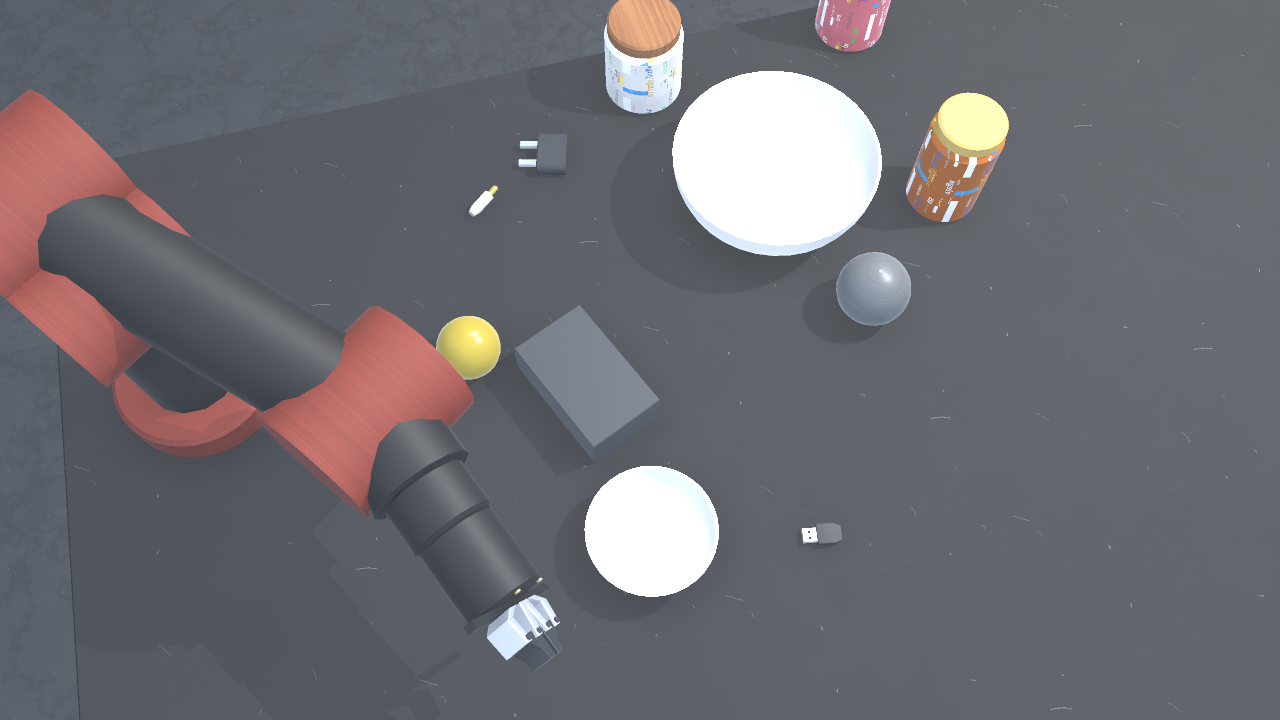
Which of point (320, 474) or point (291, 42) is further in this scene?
point (291, 42)

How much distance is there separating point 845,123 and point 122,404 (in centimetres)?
70.3

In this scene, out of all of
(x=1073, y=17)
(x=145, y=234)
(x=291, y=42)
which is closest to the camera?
(x=145, y=234)

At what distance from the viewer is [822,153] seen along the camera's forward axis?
42.13 inches

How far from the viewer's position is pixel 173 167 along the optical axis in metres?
1.083

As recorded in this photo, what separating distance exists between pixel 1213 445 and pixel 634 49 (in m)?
0.633

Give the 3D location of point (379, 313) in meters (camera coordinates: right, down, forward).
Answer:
(-0.190, -0.034, 0.795)

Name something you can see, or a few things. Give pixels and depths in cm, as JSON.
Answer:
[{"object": "jar", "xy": [957, 156], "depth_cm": 96.4}]

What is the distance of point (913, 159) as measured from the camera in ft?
3.573

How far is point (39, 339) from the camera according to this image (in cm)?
180.7

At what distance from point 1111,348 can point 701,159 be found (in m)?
0.421

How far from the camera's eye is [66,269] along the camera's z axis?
29.48 inches

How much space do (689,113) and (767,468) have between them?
0.339 meters

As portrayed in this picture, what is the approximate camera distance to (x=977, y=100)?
0.969m

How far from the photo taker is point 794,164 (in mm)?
1079

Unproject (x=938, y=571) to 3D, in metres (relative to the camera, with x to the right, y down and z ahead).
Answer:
(0.251, 0.178, 0.918)

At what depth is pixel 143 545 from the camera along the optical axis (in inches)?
36.45

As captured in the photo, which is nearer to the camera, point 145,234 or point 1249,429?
point 145,234
